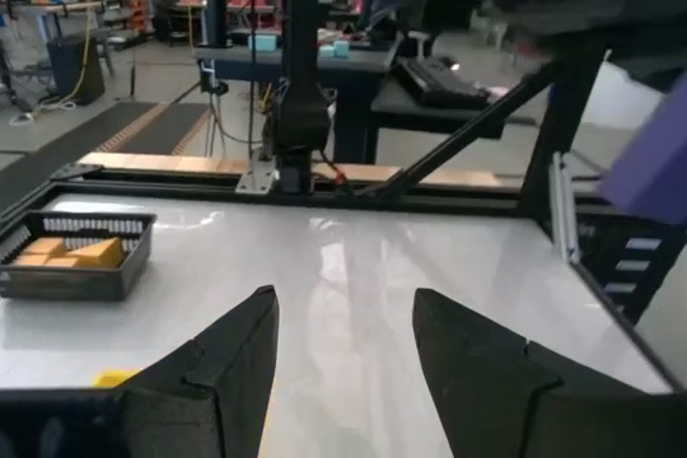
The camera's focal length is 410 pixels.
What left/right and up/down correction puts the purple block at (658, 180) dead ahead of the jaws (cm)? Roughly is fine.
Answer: 9 centimeters right and 3 centimeters up
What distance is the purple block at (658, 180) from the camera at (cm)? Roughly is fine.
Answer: About 12 centimeters
